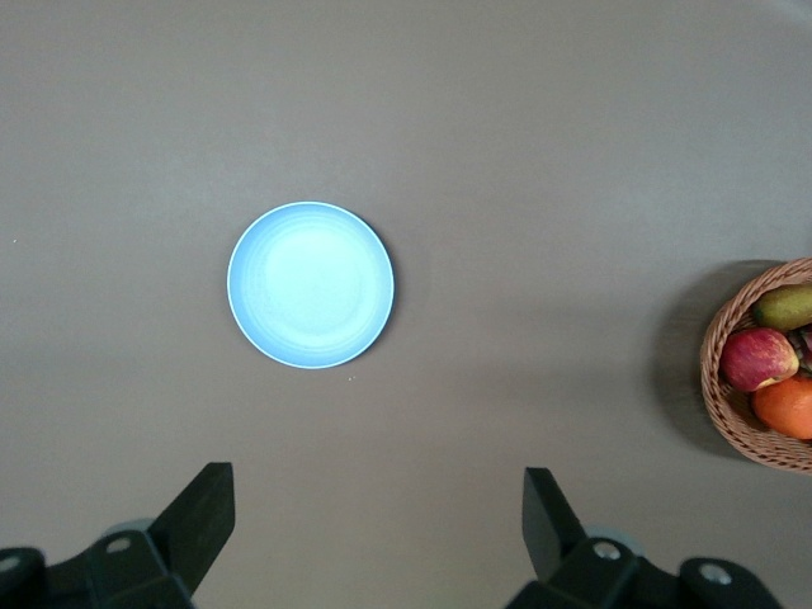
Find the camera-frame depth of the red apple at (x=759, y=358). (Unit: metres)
0.521
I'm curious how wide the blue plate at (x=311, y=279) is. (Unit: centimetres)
19.8
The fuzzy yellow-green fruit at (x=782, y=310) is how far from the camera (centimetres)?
53.3
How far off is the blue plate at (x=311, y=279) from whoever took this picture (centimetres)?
60.1
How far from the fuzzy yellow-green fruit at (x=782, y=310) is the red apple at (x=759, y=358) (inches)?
2.5
